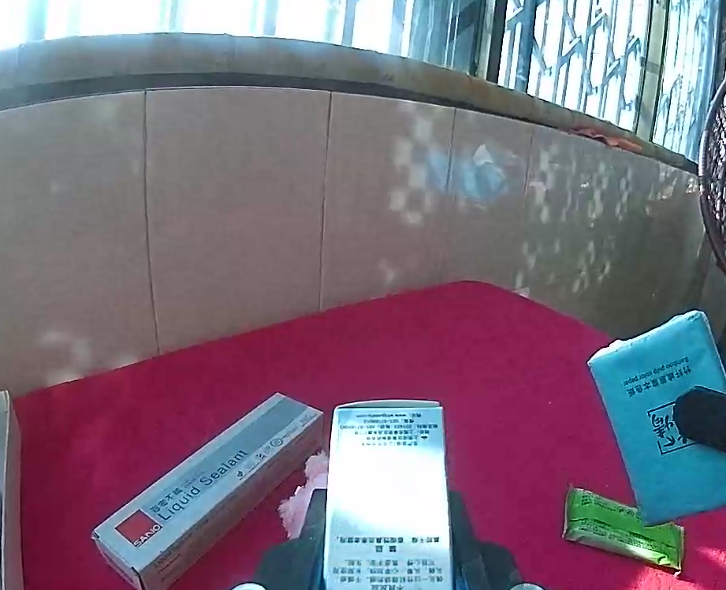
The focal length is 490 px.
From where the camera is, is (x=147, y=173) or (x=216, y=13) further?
(x=216, y=13)

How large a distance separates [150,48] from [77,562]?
1.391 ft

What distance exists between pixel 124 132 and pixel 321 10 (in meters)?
0.466

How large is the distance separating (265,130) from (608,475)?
43.4cm

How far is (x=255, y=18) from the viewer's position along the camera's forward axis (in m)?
0.616

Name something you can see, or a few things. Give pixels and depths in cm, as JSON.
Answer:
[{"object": "red table", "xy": [470, 355], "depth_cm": 48.5}, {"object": "silver printed box", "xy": [387, 551], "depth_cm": 8.1}, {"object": "green sachet", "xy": [624, 536], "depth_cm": 24.8}, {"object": "Liquid Sealant box", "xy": [203, 496], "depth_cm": 24.7}, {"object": "tiled wall", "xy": [233, 211], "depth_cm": 46.3}, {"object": "white tray", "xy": [9, 472], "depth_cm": 23.4}]

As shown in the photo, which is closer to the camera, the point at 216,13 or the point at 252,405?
the point at 252,405

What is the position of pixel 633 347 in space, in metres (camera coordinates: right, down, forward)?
(0.099, 0.016, 0.158)

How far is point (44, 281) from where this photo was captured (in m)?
0.358

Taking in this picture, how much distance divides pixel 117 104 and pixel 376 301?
1.223ft

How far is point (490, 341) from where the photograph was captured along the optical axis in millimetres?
517

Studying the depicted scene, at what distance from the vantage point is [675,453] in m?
0.143

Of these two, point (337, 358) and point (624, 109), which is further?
point (624, 109)

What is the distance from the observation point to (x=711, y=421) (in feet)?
0.418

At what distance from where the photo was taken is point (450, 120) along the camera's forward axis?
60.9cm

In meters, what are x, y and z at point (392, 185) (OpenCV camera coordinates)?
(0.034, -0.134, 0.583)

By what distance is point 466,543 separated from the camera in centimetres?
8.6

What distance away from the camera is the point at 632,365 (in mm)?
157
